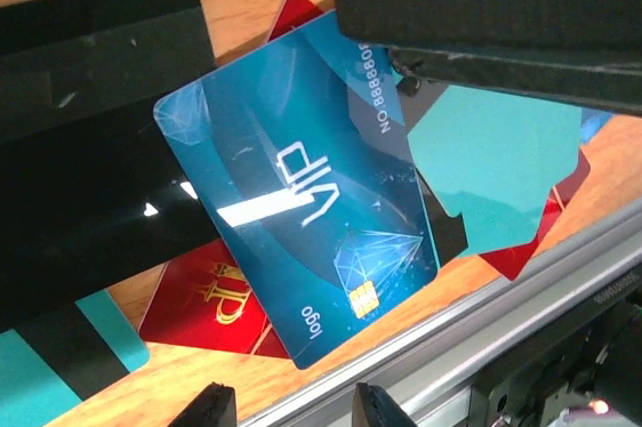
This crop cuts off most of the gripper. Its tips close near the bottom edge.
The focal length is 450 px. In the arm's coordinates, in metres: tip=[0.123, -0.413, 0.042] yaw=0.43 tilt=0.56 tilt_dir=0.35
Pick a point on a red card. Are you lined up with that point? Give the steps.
Red card: pixel (508, 260)
Spot straight below the gripper: (231, 329)
Error right in the image: about 0.112 m
Error up in the image: about -0.008 m, after correcting for the viewing angle (in raw pixels, the point is above the landing spot)
Image right, in the arm's axes = (cos(yaw), sin(yaw)) = (cos(0.43), sin(0.43)) = (0.909, 0.417)
Image up, in the arm's axes = (-sin(yaw), cos(yaw)) = (-0.417, 0.909)
Move = error right * image right + error up * image up = 0.112 * (0.909, 0.417) + (-0.008) * (-0.417, 0.909) = (0.105, 0.039) m
New position = tip + move = (0.123, -0.413) + (0.105, 0.039) = (0.228, -0.374) m
Length of the move = sqrt(0.105^2 + 0.039^2) = 0.112 m
Lined up (within 0.02 m)? 0.112 >= 0.02, so no
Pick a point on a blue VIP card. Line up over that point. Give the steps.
Blue VIP card: pixel (293, 143)
Spot straight below the gripper: (231, 329)
Error right in the image: about 0.017 m
Error up in the image: about 0.048 m
Image right, in the arm's axes = (cos(yaw), sin(yaw)) = (cos(0.43), sin(0.43)) = (0.909, 0.417)
Image up, in the arm's axes = (-sin(yaw), cos(yaw)) = (-0.417, 0.909)
Move = error right * image right + error up * image up = 0.017 * (0.909, 0.417) + 0.048 * (-0.417, 0.909) = (-0.005, 0.051) m
New position = tip + move = (0.123, -0.413) + (-0.005, 0.051) = (0.118, -0.362) m
Length of the move = sqrt((-0.005)^2 + 0.051^2) = 0.051 m
Lined up to begin with (within 0.02 m)? 0.051 >= 0.02, so no
